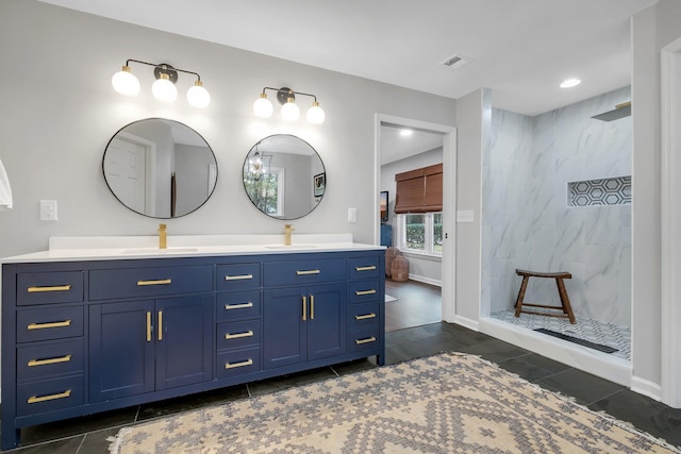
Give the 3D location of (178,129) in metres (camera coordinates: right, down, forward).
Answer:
(-1.19, -0.72, 2.31)

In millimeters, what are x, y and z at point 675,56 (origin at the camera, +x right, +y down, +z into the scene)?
(2002, -1019, 1881)

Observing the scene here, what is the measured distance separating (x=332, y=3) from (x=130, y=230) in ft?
6.60

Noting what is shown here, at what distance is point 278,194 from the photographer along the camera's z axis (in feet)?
8.66

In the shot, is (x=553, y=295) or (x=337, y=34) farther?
(x=553, y=295)

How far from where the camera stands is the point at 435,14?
6.86 feet

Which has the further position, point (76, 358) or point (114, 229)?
point (114, 229)

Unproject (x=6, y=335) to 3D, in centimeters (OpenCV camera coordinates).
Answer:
(-160, 52, 151)

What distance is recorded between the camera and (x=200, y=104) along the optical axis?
2.27 meters

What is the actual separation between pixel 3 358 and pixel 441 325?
10.9 feet

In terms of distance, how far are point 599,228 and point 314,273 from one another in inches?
130

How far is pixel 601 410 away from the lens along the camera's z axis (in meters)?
1.83

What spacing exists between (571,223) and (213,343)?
4011 millimetres

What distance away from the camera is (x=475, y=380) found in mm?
2166

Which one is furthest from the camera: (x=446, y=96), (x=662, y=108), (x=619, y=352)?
(x=446, y=96)

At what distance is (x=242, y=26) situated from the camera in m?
2.21

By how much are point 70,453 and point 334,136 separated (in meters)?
2.63

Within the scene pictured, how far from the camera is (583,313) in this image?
11.7ft

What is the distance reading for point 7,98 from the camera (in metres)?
1.90

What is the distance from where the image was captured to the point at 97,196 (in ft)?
6.88

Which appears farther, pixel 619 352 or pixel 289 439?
pixel 619 352

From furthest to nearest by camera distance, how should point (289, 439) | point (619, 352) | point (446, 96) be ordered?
point (446, 96) > point (619, 352) > point (289, 439)

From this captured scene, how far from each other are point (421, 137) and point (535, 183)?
1708 mm
